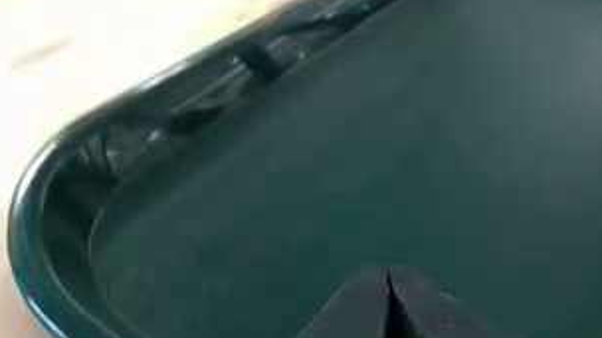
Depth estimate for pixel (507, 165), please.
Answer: That's 28.0 cm.
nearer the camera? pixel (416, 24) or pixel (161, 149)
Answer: Pixel (161, 149), by the look of it.
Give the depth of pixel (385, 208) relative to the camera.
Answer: About 25.0 cm.
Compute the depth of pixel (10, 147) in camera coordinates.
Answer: I'd estimate 25.1 cm.
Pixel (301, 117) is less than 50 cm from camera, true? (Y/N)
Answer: Y.
